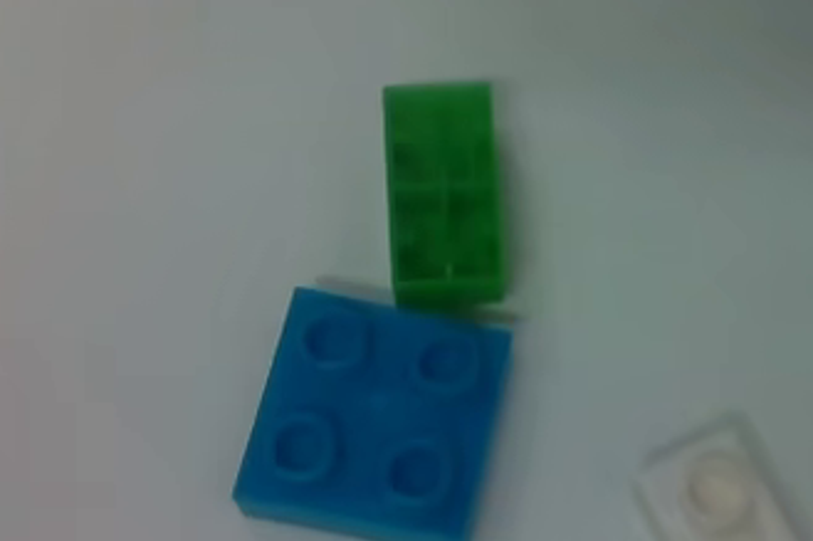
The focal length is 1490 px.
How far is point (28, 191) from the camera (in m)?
0.215
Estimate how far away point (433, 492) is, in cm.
19.2
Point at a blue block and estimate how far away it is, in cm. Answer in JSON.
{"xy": [381, 396], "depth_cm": 19.8}
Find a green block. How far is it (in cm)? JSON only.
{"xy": [443, 166], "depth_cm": 21.1}
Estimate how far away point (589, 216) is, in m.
0.220
